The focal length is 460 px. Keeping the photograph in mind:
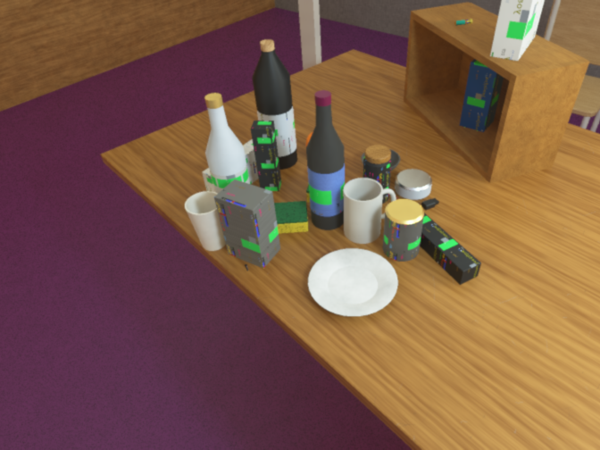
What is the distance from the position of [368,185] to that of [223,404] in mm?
1093

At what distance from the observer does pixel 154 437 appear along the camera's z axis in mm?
1585

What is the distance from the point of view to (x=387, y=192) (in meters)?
0.932

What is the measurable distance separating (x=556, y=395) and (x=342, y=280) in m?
0.401

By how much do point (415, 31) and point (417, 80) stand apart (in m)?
0.150

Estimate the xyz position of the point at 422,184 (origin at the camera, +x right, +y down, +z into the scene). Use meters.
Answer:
(0.285, -0.094, 1.040)

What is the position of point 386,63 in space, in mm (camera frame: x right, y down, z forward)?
(315, -587, 1645)

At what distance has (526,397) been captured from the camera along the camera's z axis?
681mm

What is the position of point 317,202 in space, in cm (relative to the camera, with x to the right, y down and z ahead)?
(3.8, -4.8, 95.5)

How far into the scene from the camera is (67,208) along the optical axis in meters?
2.592

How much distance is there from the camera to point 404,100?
1.409 metres

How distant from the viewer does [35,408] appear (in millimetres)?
1704

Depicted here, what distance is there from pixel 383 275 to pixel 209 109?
453mm

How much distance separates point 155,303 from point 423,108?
139.3 centimetres

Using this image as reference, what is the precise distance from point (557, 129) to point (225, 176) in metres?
0.768

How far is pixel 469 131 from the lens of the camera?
4.037 ft

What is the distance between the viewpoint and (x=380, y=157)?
0.965 metres

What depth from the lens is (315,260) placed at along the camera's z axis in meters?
0.934
